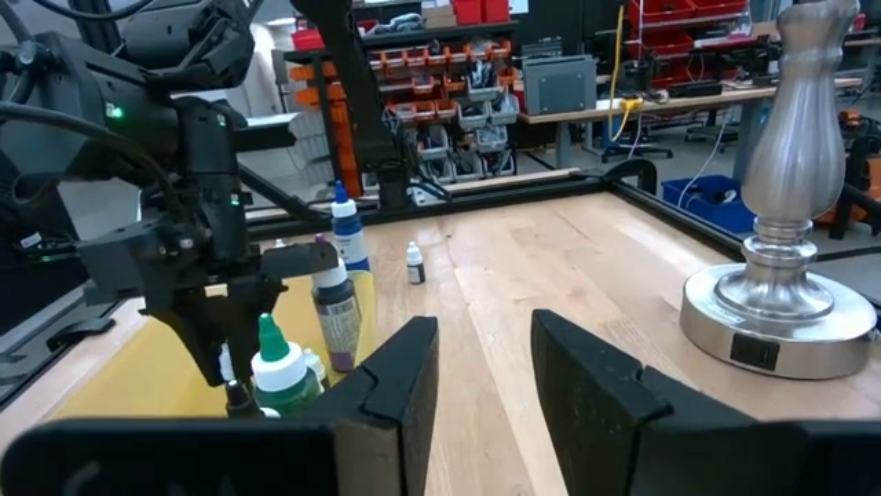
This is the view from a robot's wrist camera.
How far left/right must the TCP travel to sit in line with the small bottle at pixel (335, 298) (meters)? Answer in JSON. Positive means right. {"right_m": -0.097}
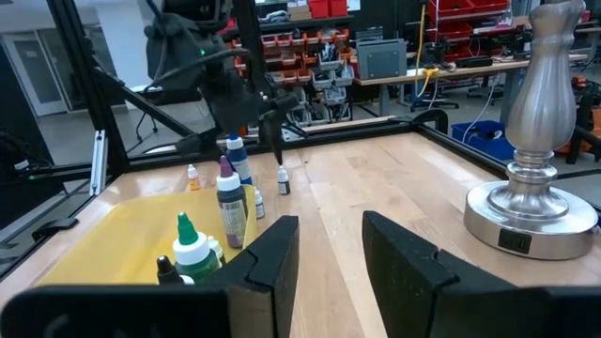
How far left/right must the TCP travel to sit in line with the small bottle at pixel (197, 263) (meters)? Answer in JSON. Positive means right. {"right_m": -0.096}
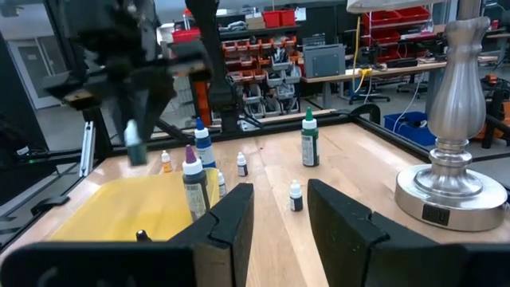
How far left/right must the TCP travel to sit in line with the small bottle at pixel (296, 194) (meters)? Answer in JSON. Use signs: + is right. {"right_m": 0.050}
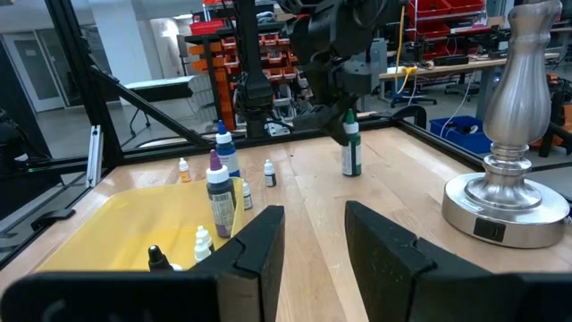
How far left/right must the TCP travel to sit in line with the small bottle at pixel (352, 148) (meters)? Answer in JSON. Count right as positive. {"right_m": 0.103}
